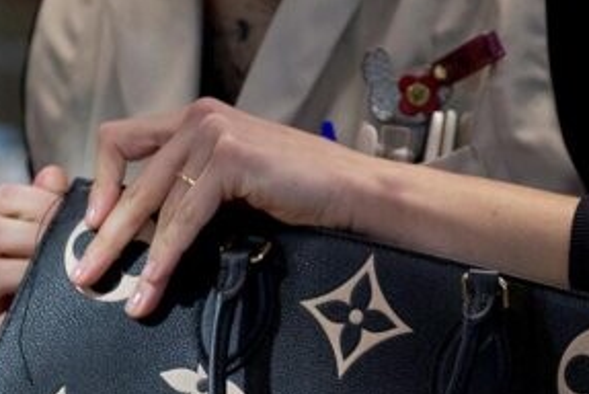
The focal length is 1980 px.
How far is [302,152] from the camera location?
37.8 inches

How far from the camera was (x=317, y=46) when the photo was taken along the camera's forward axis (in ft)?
3.70

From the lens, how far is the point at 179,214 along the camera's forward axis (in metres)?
0.96

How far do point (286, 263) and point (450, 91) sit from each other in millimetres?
178

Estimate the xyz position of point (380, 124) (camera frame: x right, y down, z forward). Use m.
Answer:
(0.05, -0.04, 1.09)

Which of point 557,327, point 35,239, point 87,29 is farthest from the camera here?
point 87,29

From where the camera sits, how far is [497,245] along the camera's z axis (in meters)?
0.95

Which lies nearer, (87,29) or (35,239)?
(35,239)

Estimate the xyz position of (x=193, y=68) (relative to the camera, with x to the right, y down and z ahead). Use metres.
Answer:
(-0.06, -0.08, 1.22)

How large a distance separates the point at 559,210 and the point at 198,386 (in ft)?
0.63

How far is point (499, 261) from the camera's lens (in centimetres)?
96

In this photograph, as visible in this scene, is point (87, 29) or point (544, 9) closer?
point (544, 9)

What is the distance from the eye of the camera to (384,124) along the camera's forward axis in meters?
1.08

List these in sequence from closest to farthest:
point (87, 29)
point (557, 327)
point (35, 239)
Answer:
point (557, 327) → point (35, 239) → point (87, 29)

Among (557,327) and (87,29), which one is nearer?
(557,327)

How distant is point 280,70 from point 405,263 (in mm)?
240

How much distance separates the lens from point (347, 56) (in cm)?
114

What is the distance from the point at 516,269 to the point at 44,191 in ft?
0.89

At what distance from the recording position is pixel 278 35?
114 cm

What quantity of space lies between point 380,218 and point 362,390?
9cm

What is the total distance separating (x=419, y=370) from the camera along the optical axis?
92 centimetres

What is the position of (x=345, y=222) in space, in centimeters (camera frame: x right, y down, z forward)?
(2, 1, 97)

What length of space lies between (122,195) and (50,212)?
6 cm
